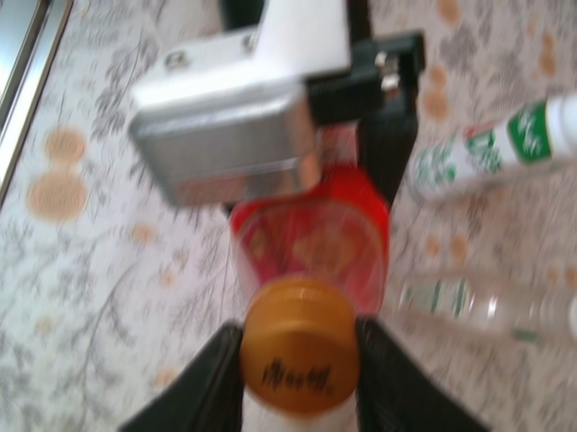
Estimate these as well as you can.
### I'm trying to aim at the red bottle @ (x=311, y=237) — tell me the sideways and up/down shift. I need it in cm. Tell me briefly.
The offset is 0.5 cm right and 1.7 cm up.

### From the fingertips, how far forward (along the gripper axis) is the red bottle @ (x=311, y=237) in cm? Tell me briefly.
It's 2.5 cm.

